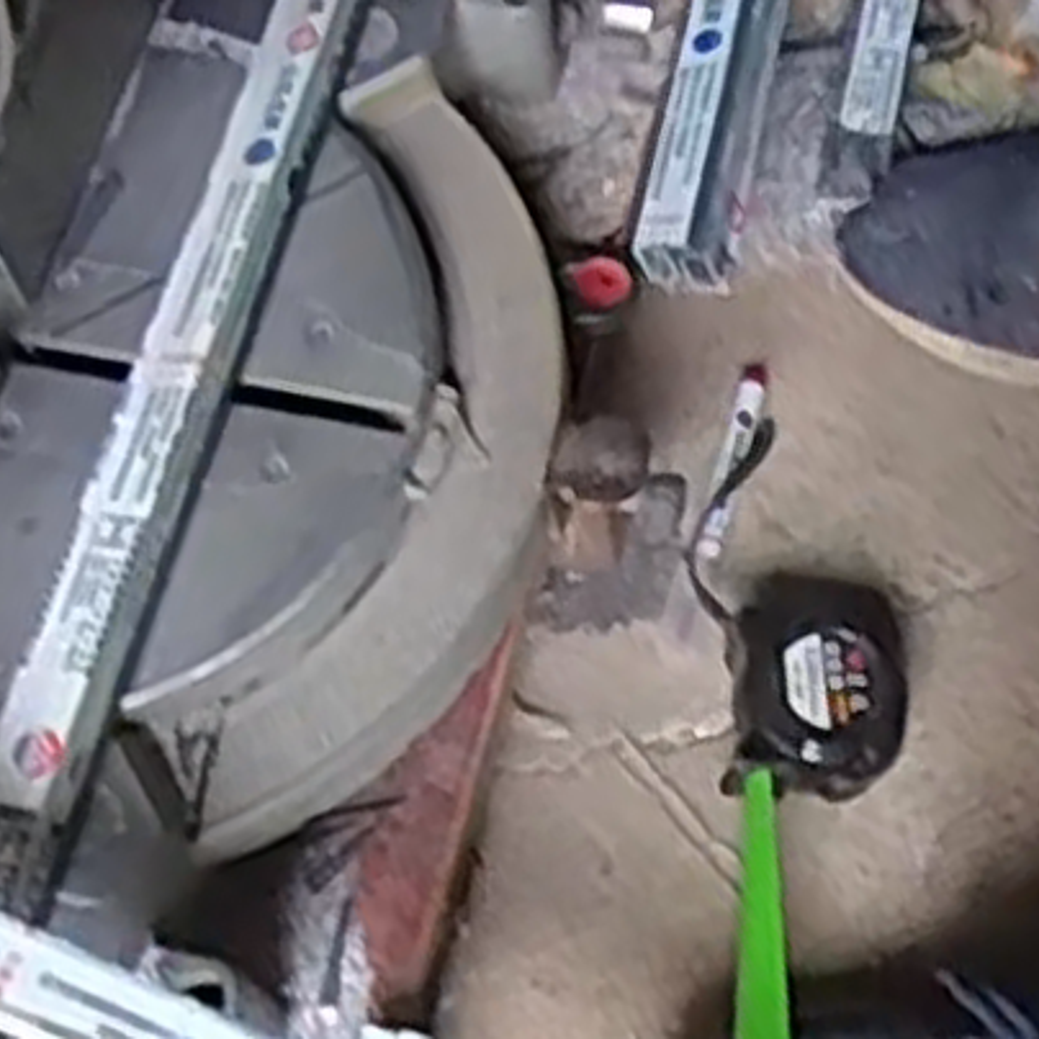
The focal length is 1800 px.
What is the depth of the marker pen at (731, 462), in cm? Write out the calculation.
Edge pixels: (763, 363), (708, 561)
Real size across the view ≈ 8.6 cm
Size in the image = √((763 − 708)² + (561 − 363)²) = 205 px
Distance = focal length × real size ÷ size in the image = 1800 × 8.6 ÷ 205 = 75.5 cm
